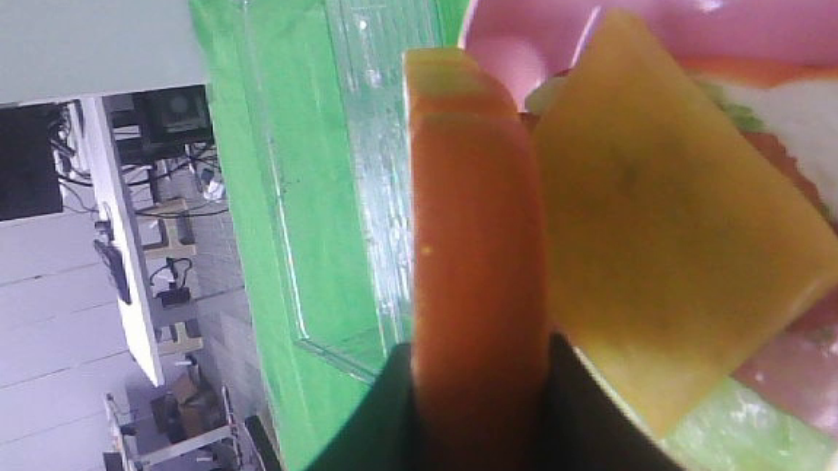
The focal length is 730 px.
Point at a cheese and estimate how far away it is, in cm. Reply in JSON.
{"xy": [688, 251], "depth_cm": 15.8}
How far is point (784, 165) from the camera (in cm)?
14.4
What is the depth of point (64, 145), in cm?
221.1
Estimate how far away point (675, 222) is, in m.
0.16
